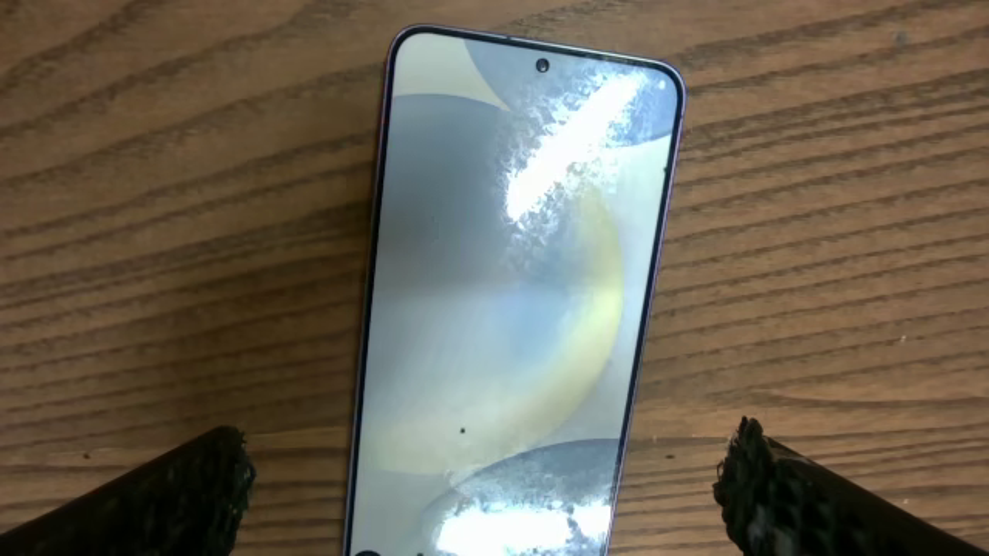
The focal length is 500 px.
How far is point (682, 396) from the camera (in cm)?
15.0
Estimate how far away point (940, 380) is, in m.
0.157
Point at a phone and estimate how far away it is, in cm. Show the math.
Pixel: (530, 125)
Opposite edges: (368, 288), (648, 315)
Apparent size = sqrt((648 - 368)^2 + (315 - 288)^2) = 281 px
Physical size ≈ 7.8 cm
Distance from the camera = focal length * physical size / apparent size = 500 * 7.8 / 281 = 13.9 cm
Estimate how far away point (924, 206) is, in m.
0.147
